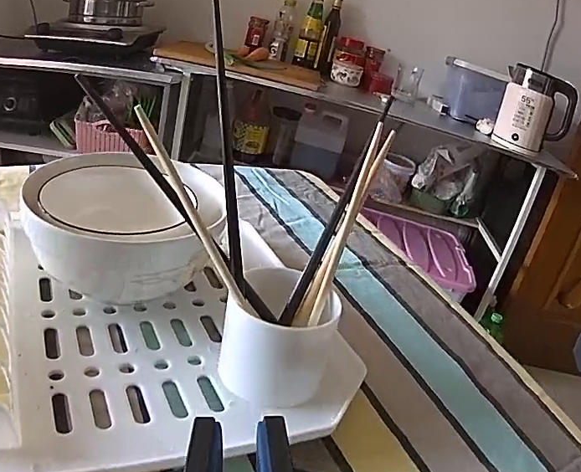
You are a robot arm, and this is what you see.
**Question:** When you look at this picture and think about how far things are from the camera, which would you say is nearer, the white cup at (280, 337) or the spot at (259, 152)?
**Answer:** the white cup at (280, 337)

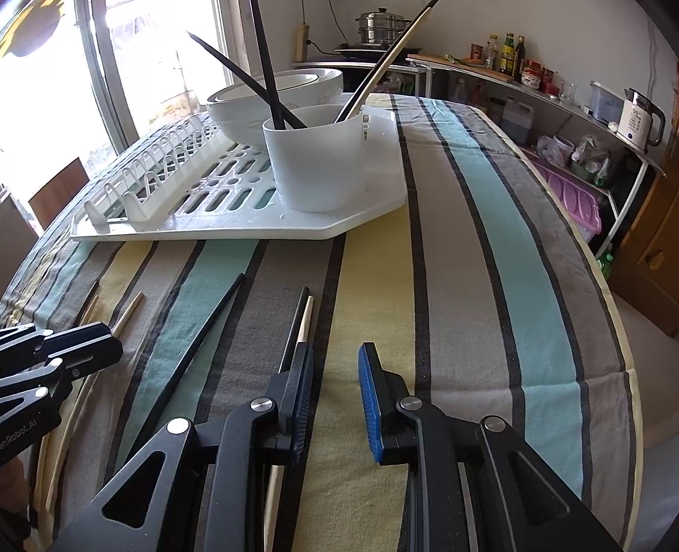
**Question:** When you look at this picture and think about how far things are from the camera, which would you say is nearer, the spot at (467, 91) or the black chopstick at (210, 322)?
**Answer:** the black chopstick at (210, 322)

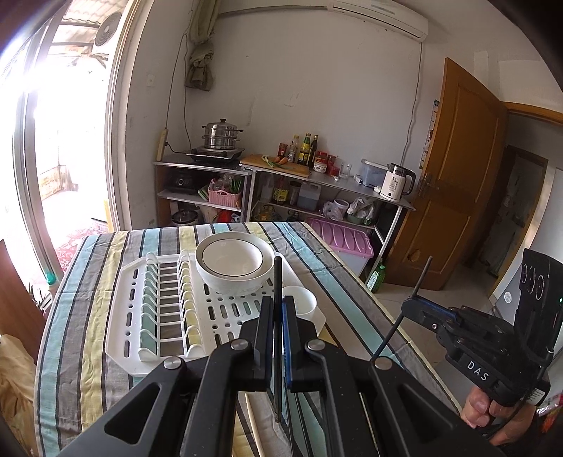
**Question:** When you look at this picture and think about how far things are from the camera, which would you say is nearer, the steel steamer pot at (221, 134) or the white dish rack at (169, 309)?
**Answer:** the white dish rack

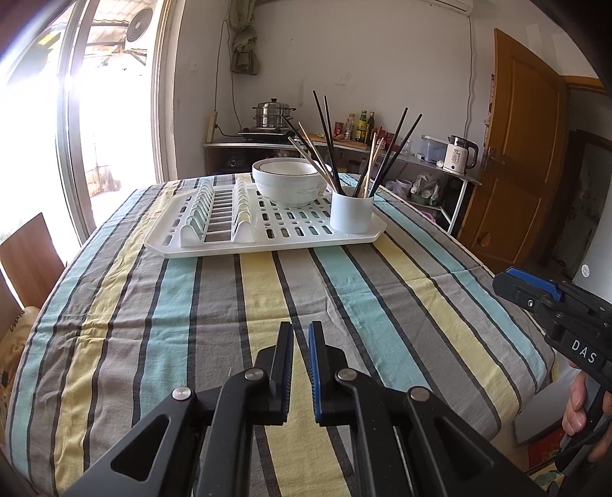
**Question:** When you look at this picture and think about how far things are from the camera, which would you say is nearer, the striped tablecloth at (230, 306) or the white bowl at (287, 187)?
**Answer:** the striped tablecloth

